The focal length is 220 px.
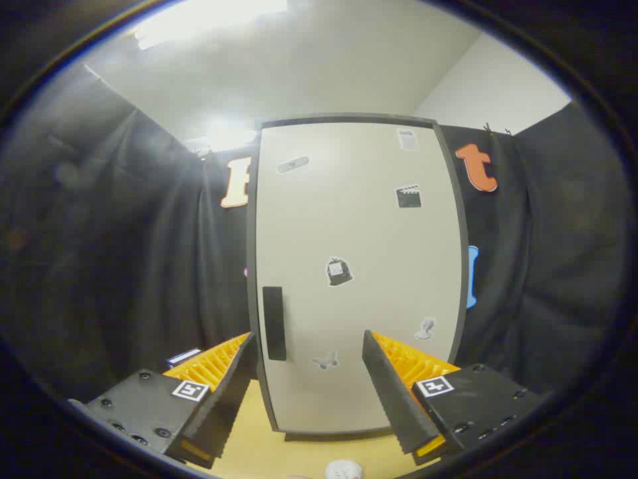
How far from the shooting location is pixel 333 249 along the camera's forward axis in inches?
12.01

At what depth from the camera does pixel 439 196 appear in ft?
0.992

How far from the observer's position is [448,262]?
0.947 ft

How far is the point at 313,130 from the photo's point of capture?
0.341m

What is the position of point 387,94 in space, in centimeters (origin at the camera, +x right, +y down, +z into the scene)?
(62.8, -151.6, 147.2)

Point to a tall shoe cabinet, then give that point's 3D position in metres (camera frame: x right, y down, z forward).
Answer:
[357,266], at (0.054, 0.043, 0.299)

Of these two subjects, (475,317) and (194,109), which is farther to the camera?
(194,109)

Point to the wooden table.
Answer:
(261,452)

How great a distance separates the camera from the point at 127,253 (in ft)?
1.884

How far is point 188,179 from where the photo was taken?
3.020 feet

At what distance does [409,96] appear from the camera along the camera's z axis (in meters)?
1.453

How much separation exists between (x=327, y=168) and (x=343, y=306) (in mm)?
238

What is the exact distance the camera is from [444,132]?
0.698 m

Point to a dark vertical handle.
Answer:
(274, 323)

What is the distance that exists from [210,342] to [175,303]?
0.279 m

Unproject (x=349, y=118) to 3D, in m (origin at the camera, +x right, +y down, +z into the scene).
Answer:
(0.056, -0.254, 0.339)

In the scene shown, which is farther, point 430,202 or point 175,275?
point 175,275

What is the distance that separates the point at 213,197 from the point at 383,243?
94.6 centimetres

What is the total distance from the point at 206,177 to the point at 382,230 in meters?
1.058

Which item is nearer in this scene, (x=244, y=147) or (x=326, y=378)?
(x=326, y=378)
